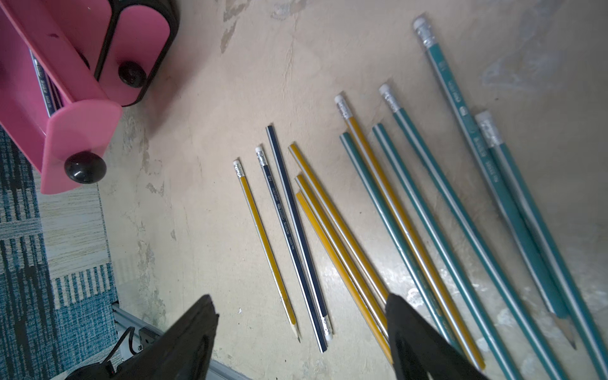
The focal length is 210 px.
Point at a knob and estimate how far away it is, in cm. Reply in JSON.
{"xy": [85, 168], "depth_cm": 21.2}
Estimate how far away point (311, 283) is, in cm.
19.4
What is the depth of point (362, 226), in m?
0.167
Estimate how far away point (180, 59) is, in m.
0.284
